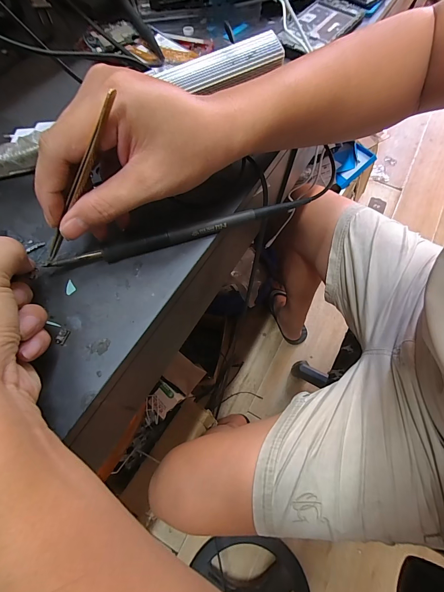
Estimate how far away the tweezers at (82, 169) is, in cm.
18.8
